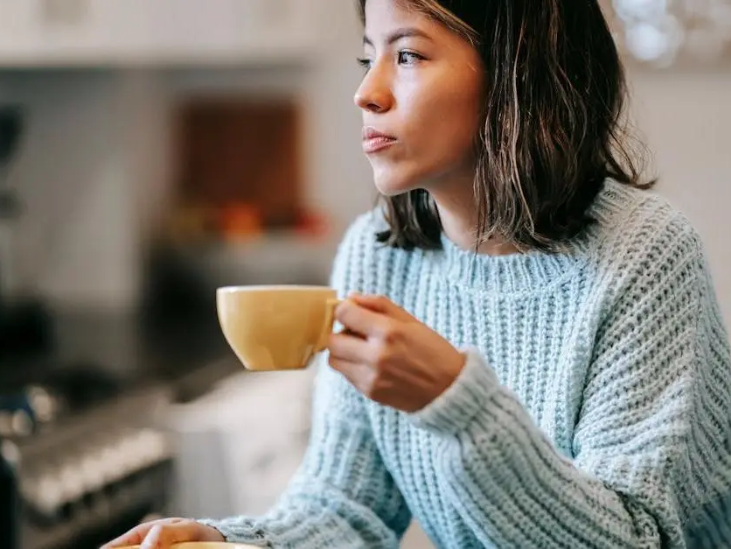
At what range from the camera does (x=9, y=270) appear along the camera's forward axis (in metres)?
3.26

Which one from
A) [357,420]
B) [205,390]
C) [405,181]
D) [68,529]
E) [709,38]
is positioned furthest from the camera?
[709,38]

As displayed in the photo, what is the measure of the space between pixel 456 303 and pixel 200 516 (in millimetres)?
1386

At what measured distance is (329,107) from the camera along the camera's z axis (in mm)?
3624

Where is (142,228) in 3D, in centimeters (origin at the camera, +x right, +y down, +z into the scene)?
(-66, -14, 350)

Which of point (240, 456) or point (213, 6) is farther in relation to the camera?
point (213, 6)

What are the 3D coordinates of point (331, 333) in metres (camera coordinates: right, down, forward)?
(-0.02, 0.04, 0.84)

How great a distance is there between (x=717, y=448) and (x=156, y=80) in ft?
9.33

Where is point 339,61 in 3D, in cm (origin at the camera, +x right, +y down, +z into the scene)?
(-8, -65, 361)

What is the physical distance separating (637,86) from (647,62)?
7 cm

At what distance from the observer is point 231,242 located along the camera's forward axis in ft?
11.8

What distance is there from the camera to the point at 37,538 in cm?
188

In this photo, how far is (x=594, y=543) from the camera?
90cm

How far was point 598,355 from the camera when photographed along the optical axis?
3.32ft

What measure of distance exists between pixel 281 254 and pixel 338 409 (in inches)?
94.8

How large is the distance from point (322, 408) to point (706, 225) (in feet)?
7.39

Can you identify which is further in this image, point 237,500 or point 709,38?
point 709,38

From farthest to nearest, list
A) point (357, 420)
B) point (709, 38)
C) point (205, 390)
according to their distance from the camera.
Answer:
point (709, 38), point (205, 390), point (357, 420)

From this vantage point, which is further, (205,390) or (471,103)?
(205,390)

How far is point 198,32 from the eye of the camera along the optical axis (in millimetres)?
3084

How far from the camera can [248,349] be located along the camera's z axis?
0.84 meters

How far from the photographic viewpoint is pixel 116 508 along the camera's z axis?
7.33 ft

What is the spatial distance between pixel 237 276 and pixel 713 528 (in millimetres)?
2622
